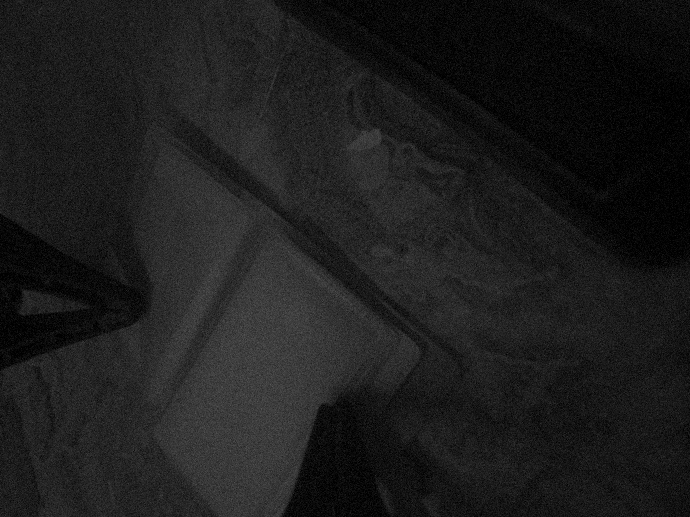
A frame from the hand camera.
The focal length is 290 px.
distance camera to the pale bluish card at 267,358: 0.107 m.
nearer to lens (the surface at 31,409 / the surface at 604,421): The surface at 604,421.
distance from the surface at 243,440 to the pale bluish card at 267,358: 0.032 m.
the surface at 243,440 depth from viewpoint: 0.109 m.
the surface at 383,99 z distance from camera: 0.104 m.
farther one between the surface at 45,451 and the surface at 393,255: The surface at 45,451.
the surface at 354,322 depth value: 0.098 m.
